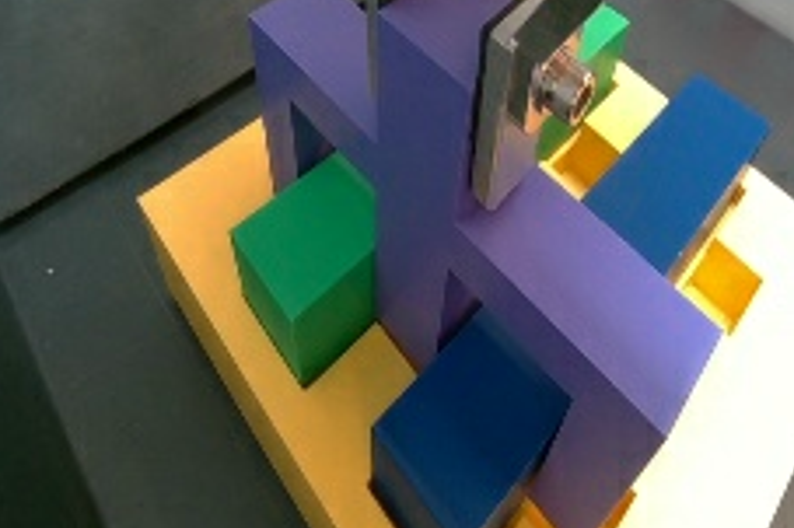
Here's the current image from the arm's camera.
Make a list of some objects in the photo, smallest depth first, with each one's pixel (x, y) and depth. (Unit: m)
green block: [306, 260]; 0.179 m
blue block: [683, 169]; 0.219 m
green block: [603, 36]; 0.253 m

